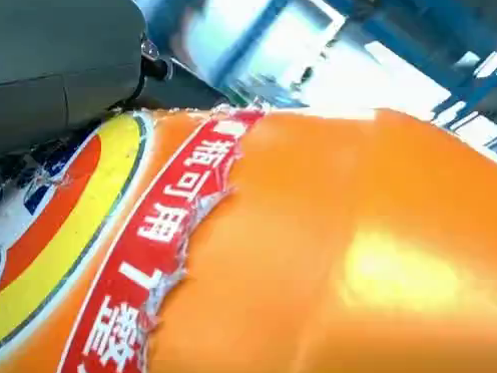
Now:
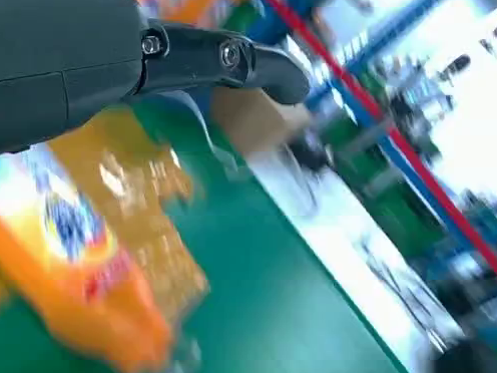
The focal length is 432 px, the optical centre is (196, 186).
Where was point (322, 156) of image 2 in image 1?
hidden
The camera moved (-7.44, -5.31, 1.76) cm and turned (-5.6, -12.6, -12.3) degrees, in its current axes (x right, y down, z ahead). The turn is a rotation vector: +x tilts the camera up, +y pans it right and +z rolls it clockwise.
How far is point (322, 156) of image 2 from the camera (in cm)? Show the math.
In image 1: hidden, so can't triangulate
Estimated depth ≈ 108.0 cm
